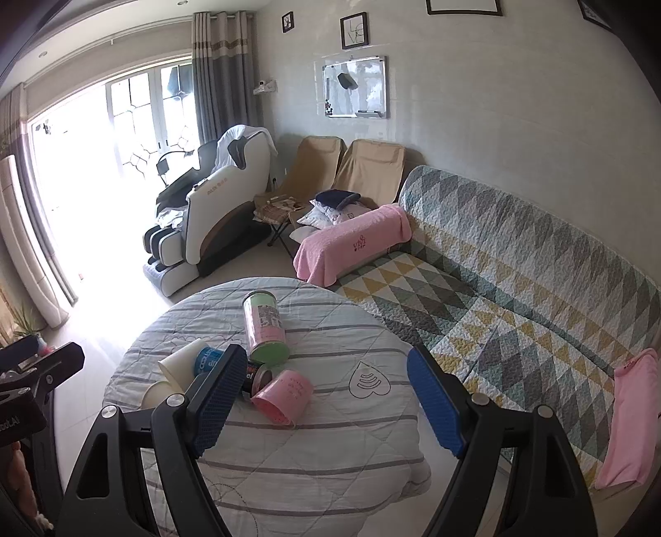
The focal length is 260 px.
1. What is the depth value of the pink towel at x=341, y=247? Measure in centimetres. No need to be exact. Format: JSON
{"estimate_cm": 104}
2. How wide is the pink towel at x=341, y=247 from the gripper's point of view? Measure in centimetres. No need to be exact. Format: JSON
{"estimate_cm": 19}
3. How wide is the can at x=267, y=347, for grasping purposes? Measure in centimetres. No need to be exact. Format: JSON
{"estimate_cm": 6}
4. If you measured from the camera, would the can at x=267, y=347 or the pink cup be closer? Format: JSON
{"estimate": "pink cup"}
